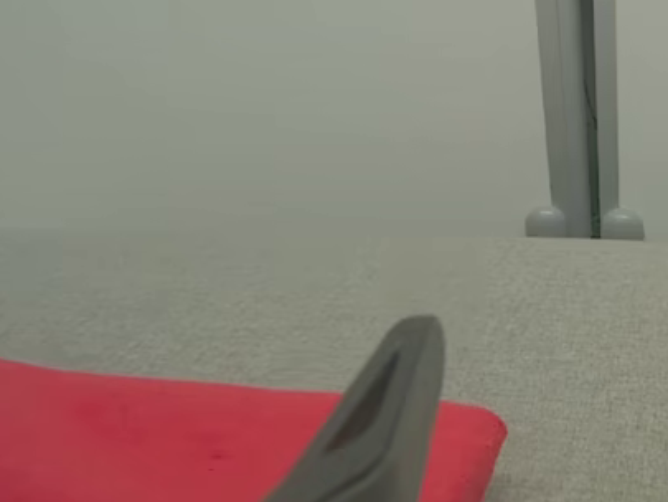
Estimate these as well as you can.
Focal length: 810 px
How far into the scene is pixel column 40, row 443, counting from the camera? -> ~236 mm
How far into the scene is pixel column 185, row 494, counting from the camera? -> ~219 mm
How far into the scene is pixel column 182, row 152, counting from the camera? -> ~852 mm
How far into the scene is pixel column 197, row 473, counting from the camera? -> ~225 mm
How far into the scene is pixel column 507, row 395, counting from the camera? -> ~280 mm
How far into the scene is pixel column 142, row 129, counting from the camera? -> ~860 mm
